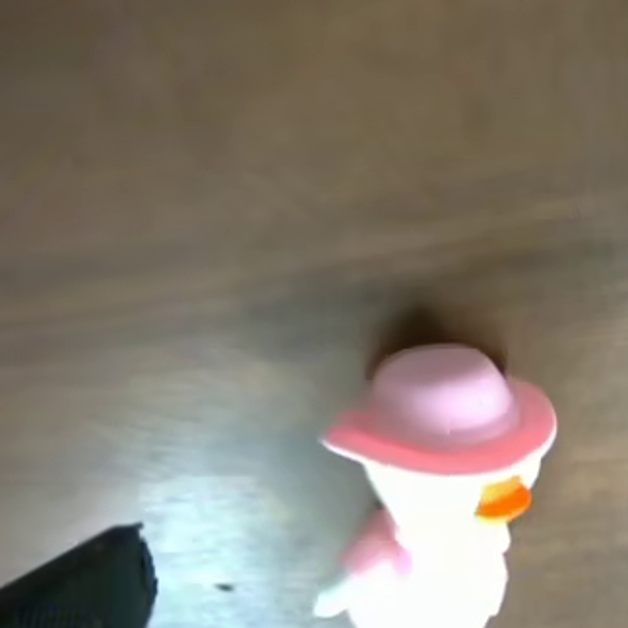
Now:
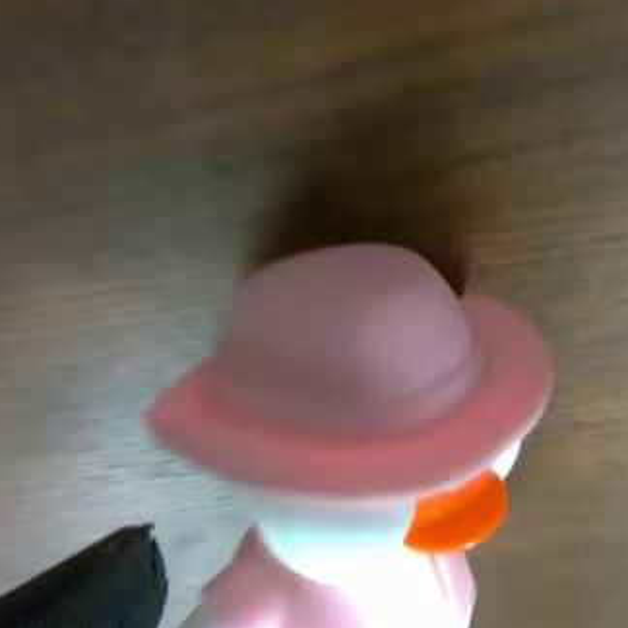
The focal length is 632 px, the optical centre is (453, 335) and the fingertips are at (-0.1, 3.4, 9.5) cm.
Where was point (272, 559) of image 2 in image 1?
[388, 531]
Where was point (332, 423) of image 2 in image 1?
[437, 444]
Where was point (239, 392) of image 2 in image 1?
[378, 422]
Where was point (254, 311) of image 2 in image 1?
[386, 379]
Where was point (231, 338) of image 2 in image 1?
[373, 400]
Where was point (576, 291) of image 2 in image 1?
[574, 377]
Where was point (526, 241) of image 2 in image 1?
[543, 346]
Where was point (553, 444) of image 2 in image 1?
[560, 477]
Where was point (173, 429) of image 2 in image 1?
[342, 439]
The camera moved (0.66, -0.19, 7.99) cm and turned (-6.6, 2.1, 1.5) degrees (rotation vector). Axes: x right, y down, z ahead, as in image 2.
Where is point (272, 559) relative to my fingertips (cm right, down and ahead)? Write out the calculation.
Match in image 1: (388, 531)
Lens distortion: small
With the camera's turn undone = (388, 531) rotated by (6.6, -2.1, -1.5) degrees = (371, 456)
Parallax in y = 456 - 559 = -103 px
Pixels from centre = 456 - 335 = 121 px
Depth = (focal length * move down - pixels from centre * move ahead) / parallax = (632 * (-0.19) - 121 * 7.99) / (-103) = (-120.08 - 966.79) / (-103) = -1086.87 / (-103) = 10.6 cm
Right of the camera = (x - centre x) * depth / focal length = (272 - 453) * 10.6 / 632 = -3.0 cm
Down from the camera = (y - centre y) * depth / focal length = (559 - 335) * 10.6 / 632 = 3.8 cm
From the fingertips = (right, down, depth) - fingertips = (-3.0, 3.8, 10.6) - (-0.1, 3.4, 9.5) = (-2.9, 0.4, 1.1) cm
Between the fingers? maybe
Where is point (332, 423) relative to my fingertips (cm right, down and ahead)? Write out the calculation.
Match in image 1: (437, 444)
Lens distortion: small
With the camera's turn undone = (437, 444) rotated by (6.6, -2.1, -1.5) degrees = (416, 371)
Parallax in x = 416 - 332 = 84 px
Pixels from centre = 416 - 453 = -37 px
Depth = (focal length * move right - pixels from centre * move ahead) / parallax = (632 * 0.66 - (-37) * 7.99) / 84 = (417.12 - (-295.63)) / 84 = 712.75 / 84 = 8.5 cm
Right of the camera = (x - centre x) * depth / focal length = (332 - 453) * 8.5 / 632 = -1.6 cm
Down from the camera = (y - centre y) * depth / focal length = (423 - 335) * 8.5 / 632 = 1.2 cm
From the fingertips = (right, down, depth) - fingertips = (-1.6, 1.2, 8.5) - (-0.1, 3.4, 9.5) = (-1.5, -2.2, -1.0) cm
Between the fingers? no
